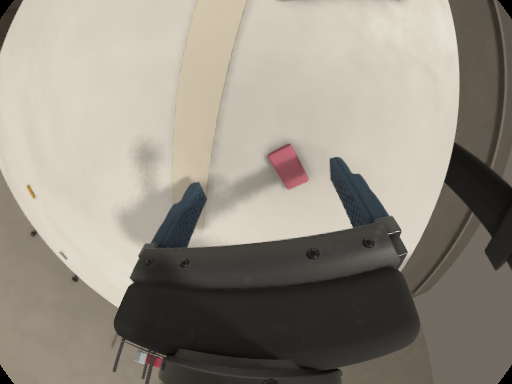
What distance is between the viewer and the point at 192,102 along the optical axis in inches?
5.94

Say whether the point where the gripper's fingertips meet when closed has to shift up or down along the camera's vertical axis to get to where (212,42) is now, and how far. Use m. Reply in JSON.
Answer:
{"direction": "up", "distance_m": 0.116}

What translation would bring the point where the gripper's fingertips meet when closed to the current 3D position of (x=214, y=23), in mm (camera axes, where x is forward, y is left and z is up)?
(-46, 41, 131)

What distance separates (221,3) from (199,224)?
252 millimetres

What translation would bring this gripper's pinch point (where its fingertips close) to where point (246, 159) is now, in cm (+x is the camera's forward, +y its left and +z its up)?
(3.2, 1.6, 2.3)

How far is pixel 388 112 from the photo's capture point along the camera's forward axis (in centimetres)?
14.2

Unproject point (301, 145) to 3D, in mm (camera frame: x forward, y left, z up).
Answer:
(173, -44, 45)

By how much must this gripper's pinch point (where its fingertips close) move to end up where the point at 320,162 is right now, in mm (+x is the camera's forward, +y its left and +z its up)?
(28, -60, 20)

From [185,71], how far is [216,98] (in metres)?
0.04

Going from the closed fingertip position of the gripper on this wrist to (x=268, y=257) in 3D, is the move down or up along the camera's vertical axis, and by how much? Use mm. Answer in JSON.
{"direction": "down", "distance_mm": 33}

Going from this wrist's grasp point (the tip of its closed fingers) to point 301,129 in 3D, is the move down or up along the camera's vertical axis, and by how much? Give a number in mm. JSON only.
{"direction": "up", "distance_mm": 48}

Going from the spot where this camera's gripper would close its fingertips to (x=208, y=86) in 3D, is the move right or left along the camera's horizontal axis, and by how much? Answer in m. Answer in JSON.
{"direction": "left", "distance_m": 0.048}

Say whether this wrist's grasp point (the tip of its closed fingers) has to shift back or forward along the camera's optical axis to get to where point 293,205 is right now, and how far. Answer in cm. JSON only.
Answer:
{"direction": "forward", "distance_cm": 6.2}

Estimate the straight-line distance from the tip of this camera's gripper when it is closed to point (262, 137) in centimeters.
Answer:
4.5

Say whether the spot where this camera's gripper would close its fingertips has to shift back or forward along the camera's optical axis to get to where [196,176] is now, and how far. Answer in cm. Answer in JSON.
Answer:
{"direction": "forward", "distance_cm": 4.3}

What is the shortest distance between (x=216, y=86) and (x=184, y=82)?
31 mm

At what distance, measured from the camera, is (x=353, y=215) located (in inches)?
3.87

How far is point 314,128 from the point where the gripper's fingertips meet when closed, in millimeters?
70

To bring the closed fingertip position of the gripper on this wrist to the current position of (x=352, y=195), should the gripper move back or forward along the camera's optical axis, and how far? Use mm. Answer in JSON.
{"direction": "back", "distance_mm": 57}

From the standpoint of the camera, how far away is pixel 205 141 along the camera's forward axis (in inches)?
6.82
